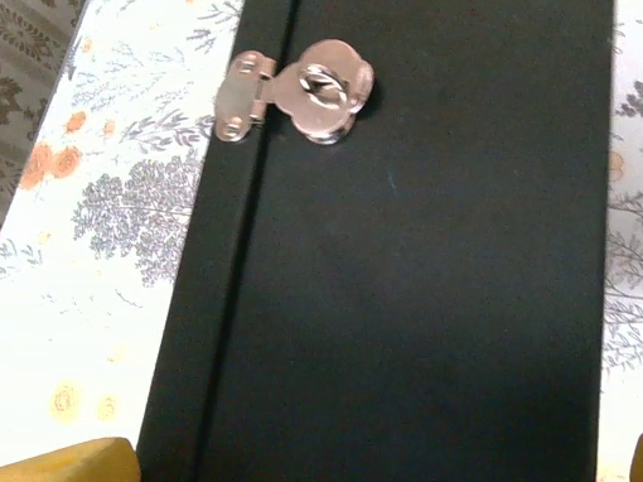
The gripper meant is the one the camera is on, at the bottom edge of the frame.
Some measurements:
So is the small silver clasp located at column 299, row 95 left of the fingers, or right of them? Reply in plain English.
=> In the photo, the small silver clasp located at column 299, row 95 is found to the left of the gripper.
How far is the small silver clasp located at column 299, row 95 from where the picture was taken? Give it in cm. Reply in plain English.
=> From the lens, the small silver clasp located at column 299, row 95 is about 10.6 centimeters away.
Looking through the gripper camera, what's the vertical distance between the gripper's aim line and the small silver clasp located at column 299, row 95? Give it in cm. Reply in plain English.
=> Viewed through the wrist-mounted camera, the small silver clasp located at column 299, row 95 is displaced vertically from the gripper's boresight by 6.1 centimeters up.
